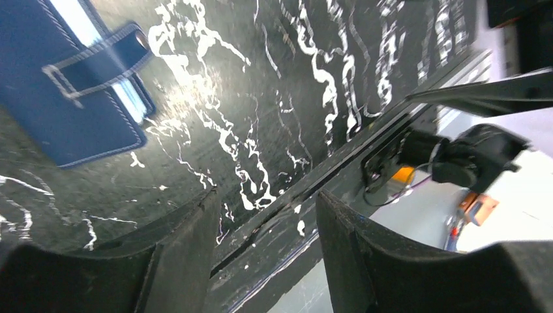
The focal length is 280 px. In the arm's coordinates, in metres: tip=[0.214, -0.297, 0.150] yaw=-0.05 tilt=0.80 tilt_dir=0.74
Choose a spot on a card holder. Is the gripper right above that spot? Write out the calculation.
Card holder: pixel (61, 98)
Spot straight below the gripper: (181, 138)
Gap right in the image ≈ -0.080 m
Gap up in the image ≈ 0.045 m
Image right, in the arm's axes = (cos(yaw), sin(yaw)) = (cos(-0.05), sin(-0.05)) = (0.999, -0.050)
Image up, in the arm's axes = (-sin(yaw), cos(yaw)) = (0.050, 0.999)
Move = gap right × image right + gap up × image up = -0.080 × (0.999, -0.050) + 0.045 × (0.050, 0.999) = (-0.078, 0.049) m
Target = tip + move = (0.214, -0.297) + (-0.078, 0.049) = (0.136, -0.248) m
Length of the move = √((-0.078)² + 0.049²) = 0.092 m
Lined up (within 0.02 m)? 0.092 ≥ 0.02, so no
